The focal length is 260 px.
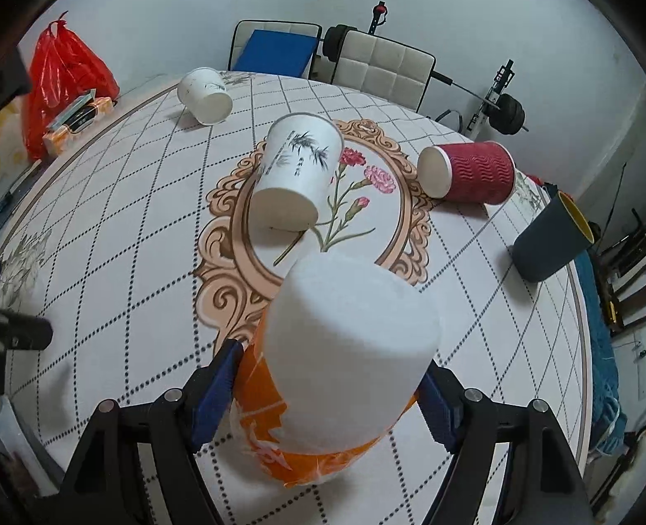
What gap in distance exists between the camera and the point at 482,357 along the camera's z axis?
0.18m

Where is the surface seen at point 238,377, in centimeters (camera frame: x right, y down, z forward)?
(-3.5, 4.7, 9.4)

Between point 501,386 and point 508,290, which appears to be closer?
point 501,386

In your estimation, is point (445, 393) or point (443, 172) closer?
point (445, 393)

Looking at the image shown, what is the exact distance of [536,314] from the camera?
223 millimetres

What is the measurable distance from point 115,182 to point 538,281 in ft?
1.76

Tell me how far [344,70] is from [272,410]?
1223mm

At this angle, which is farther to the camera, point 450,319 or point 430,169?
point 430,169

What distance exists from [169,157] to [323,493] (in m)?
0.36

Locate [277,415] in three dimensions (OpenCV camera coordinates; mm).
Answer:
(-17, 55, 80)

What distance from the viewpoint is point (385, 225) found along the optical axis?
24.3cm

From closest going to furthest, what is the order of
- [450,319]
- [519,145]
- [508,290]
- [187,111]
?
[450,319]
[508,290]
[187,111]
[519,145]

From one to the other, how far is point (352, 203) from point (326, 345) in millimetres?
196

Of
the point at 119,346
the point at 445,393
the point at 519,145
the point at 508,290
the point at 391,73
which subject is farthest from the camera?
the point at 519,145

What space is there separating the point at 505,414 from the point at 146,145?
42.6cm

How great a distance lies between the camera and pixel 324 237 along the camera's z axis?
22.0cm

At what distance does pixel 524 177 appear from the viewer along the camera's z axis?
441mm

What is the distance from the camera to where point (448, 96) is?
1.61m

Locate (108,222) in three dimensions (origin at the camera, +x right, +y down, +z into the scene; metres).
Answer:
(-0.218, -0.045, 0.191)

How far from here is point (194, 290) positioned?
0.17 meters

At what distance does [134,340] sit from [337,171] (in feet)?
0.84

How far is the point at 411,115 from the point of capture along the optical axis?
43.6cm

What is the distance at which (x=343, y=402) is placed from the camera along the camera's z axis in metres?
0.07
